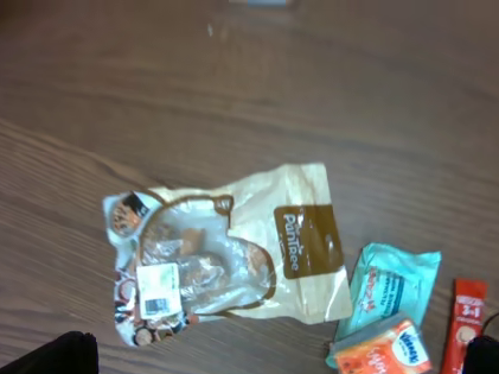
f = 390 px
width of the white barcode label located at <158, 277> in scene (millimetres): 37
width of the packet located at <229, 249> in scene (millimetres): 128
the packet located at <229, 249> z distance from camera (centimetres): 37
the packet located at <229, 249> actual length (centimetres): 22
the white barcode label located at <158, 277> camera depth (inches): 14
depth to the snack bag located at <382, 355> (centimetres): 33
